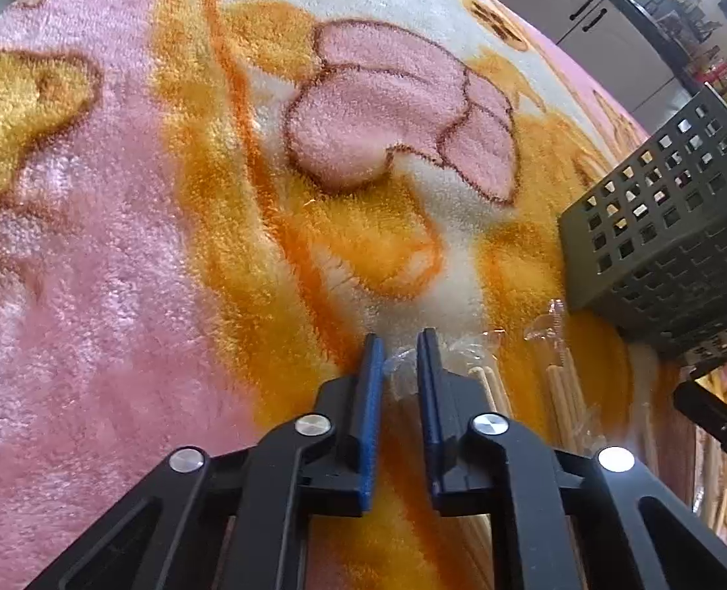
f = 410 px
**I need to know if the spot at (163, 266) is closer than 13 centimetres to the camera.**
yes

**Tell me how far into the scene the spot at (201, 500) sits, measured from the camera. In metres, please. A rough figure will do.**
About 0.06 metres from the camera.

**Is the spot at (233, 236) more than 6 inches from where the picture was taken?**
no

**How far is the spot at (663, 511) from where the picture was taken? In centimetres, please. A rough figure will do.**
Somewhere near 5 centimetres.

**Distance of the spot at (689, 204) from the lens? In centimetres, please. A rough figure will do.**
Maybe 13 centimetres.

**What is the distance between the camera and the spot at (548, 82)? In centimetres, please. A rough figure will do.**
33 centimetres.

